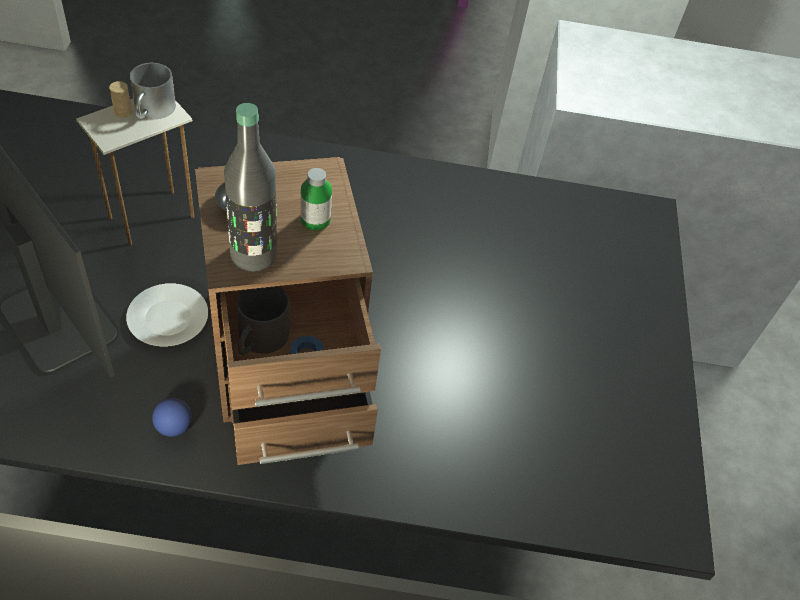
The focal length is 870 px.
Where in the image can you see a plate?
[167, 314]

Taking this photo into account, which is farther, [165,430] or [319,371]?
[165,430]

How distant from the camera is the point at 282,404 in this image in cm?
157.5

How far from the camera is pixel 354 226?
1.503 m

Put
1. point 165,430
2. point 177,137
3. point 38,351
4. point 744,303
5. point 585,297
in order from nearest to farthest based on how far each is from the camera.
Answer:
point 165,430 → point 38,351 → point 585,297 → point 177,137 → point 744,303

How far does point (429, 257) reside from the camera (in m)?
2.031

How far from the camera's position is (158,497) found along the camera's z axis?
2.423 metres

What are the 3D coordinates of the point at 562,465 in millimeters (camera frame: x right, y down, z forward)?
(320, 326, 1722)

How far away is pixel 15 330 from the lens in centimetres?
178.0

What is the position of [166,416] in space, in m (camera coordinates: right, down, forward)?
(-0.435, 0.217, 1.625)

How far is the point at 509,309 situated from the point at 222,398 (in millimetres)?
680

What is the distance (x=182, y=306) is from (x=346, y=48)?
223.4cm

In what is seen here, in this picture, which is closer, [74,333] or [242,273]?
[242,273]

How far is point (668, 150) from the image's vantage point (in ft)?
7.376

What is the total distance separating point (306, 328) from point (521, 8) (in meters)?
1.903

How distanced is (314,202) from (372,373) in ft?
0.972

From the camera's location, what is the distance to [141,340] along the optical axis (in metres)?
1.787

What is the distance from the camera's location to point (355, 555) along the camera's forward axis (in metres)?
2.376
